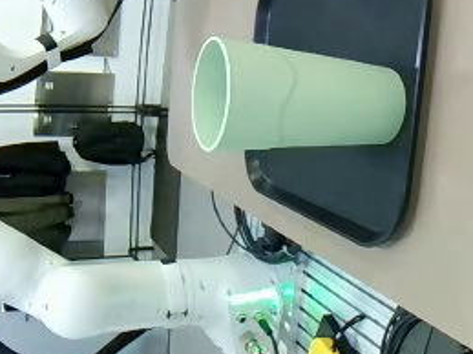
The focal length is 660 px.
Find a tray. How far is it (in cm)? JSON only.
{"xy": [357, 6], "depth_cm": 59.2}
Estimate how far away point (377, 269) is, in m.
0.583
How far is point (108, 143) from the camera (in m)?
4.114
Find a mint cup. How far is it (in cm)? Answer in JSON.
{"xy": [263, 97], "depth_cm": 45.8}
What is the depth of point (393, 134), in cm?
54.1
